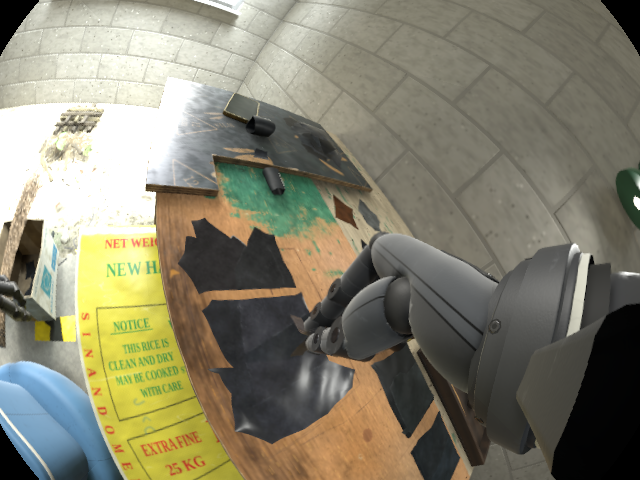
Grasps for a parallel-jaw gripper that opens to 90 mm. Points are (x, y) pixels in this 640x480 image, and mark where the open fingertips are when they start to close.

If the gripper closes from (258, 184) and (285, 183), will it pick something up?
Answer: Yes

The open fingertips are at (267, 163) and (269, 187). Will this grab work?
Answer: No

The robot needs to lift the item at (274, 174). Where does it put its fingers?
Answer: [[254, 182], [287, 182]]

